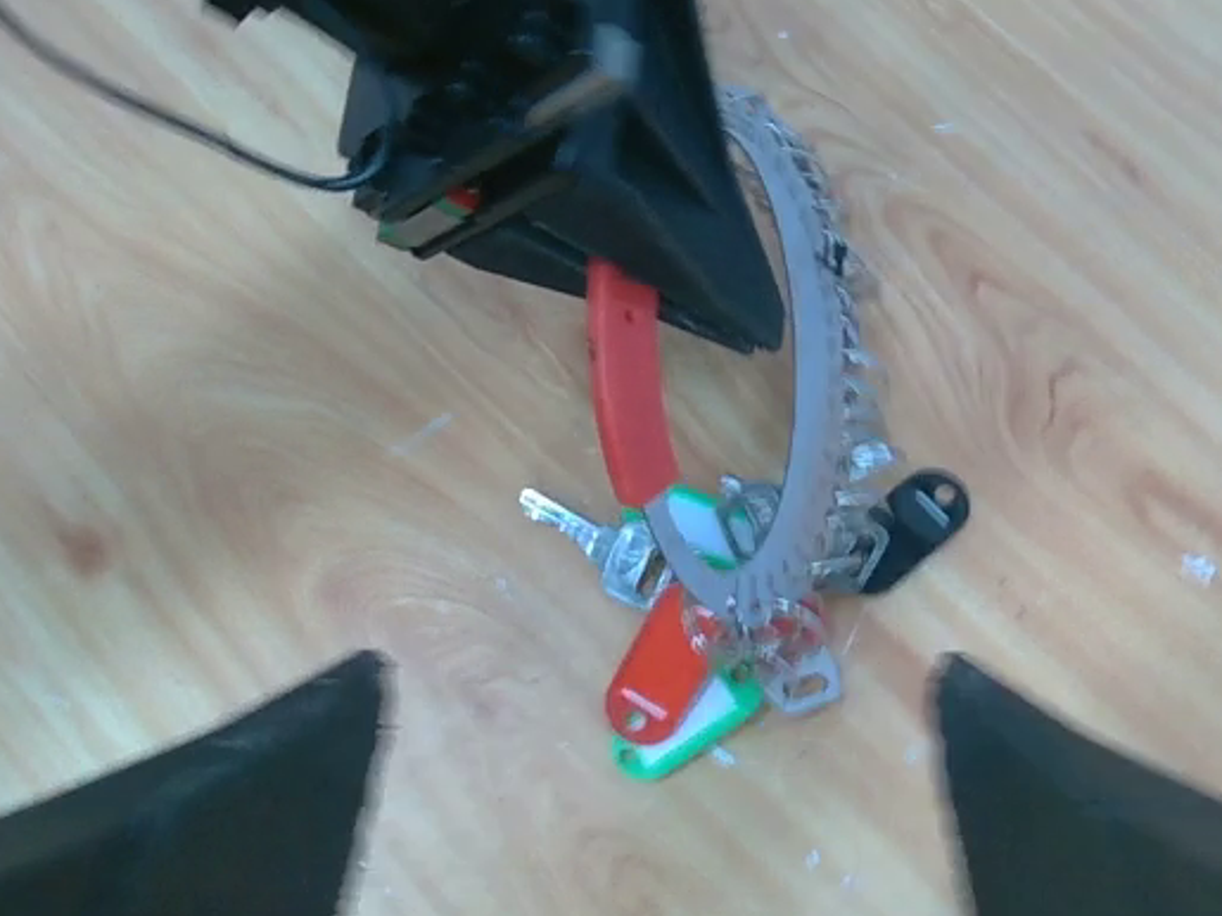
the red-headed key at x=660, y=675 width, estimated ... 20 mm
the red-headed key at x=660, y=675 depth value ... 264 mm
